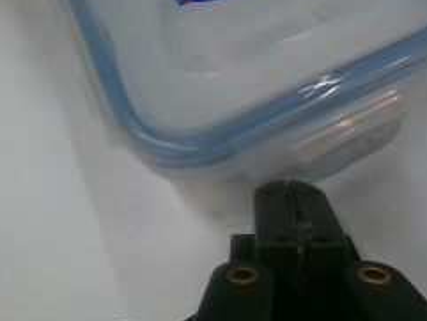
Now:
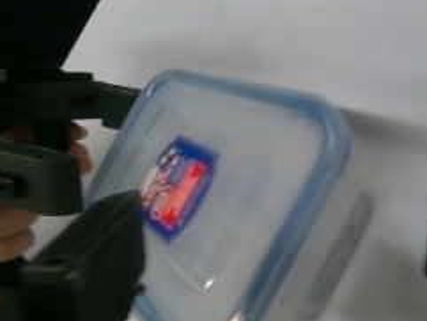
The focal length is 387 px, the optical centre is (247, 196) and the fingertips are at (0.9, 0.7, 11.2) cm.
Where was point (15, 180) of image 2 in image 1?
out of view
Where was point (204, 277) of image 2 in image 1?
[210, 63]
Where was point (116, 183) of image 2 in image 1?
out of view
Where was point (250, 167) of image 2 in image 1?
out of view
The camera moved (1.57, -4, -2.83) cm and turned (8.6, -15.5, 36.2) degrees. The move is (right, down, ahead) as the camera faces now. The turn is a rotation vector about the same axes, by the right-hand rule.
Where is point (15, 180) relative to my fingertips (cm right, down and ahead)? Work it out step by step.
In image 1: out of view, so can't triangulate
Depth by eye ~ 12.9 cm
Right of the camera = (x - centre x) * depth / focal length = (15 - 247) * 12.9 / 387 = -7.7 cm
Down from the camera = (y - centre y) * depth / focal length = (180 - 196) * 12.9 / 387 = -0.5 cm
Offset = (right, down, depth) - fingertips = (-7.7, -0.5, 12.9) - (0.9, 0.7, 11.2) = (-8.6, -1.2, 1.7) cm
Between the fingers? no
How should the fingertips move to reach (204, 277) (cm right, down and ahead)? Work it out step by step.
In image 1: (210, 63)
Lens distortion: small
Corrected for the turn = (210, 63) rotated by (-8.6, 15.5, -36.2) degrees = (257, 137)
Shift in y = 137 - 277 = -140 px
Pixels from centre = 137 - 196 = -59 px
Depth = (focal length * move down - pixels from centre * move ahead) / shift = (387 * (-4) - (-59) * (-2.83)) / (-140) = (-1548 - 166.97) / (-140) = -1714.97 / (-140) = 12.2 cm
Right of the camera = (x - centre x) * depth / focal length = (204 - 247) * 12.2 / 387 = -1.4 cm
Down from the camera = (y - centre y) * depth / focal length = (277 - 196) * 12.2 / 387 = 2.6 cm
Offset = (right, down, depth) - fingertips = (-1.4, 2.6, 12.2) - (0.9, 0.7, 11.2) = (-2.3, 1.9, 1.0) cm
Between the fingers? no
